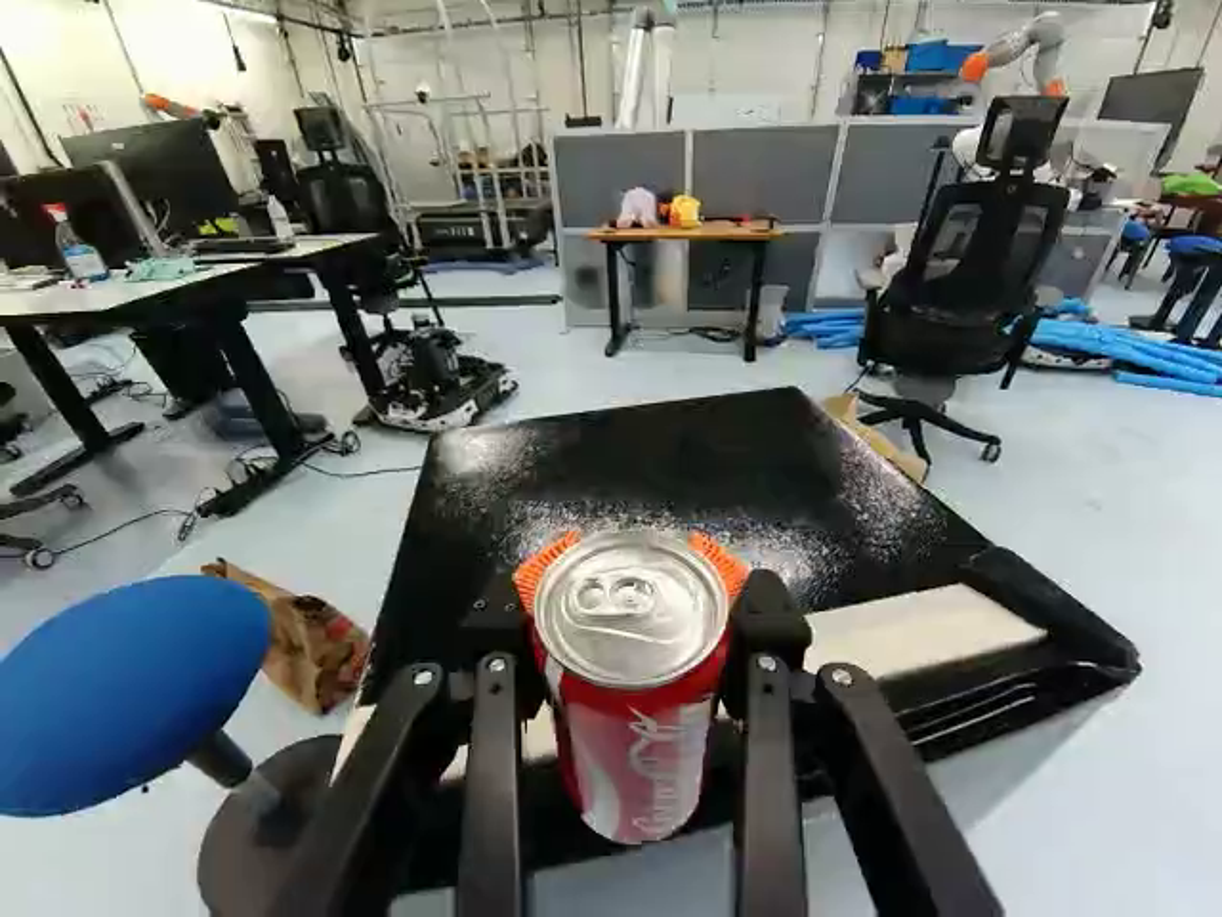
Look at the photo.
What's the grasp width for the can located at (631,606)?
4.6 centimeters

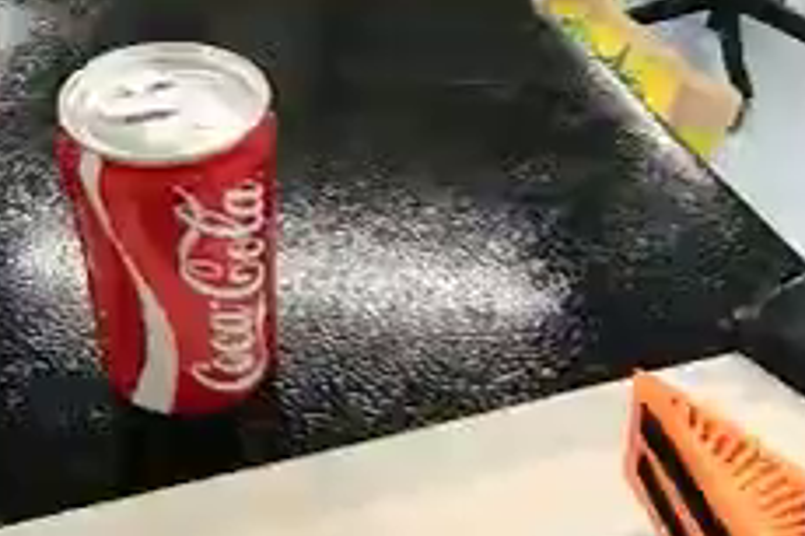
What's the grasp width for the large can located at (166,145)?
5.2 centimeters

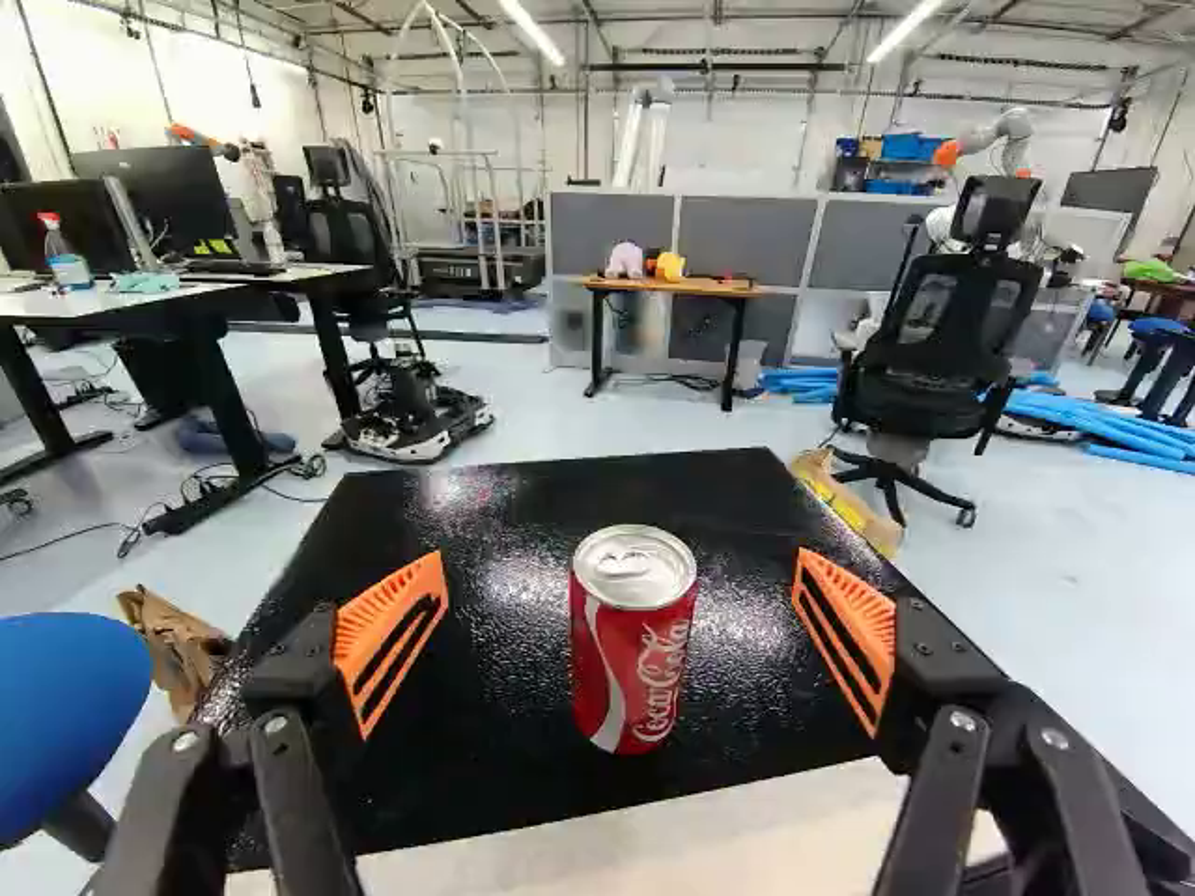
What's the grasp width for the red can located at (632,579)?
5.0 centimeters

